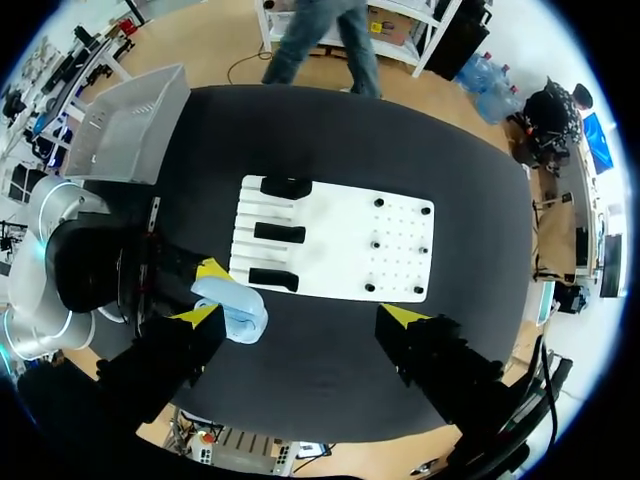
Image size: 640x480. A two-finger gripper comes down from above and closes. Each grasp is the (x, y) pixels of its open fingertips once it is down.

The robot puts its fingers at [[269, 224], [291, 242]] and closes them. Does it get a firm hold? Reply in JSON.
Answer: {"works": false, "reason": "too_narrow"}

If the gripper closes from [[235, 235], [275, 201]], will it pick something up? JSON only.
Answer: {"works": false, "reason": "slips"}

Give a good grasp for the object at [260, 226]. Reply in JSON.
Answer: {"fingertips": [[279, 249], [283, 218]]}

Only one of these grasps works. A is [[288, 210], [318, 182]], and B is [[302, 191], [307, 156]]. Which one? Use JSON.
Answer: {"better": "A", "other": "finger_hits_object"}

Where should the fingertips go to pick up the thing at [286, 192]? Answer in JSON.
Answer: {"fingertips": [[283, 207], [289, 174]]}

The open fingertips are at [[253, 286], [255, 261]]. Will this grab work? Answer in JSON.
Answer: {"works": true}

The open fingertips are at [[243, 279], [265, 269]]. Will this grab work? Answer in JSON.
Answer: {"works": false, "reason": "finger_hits_object"}

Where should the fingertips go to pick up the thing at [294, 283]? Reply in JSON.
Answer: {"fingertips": [[273, 292], [276, 261]]}

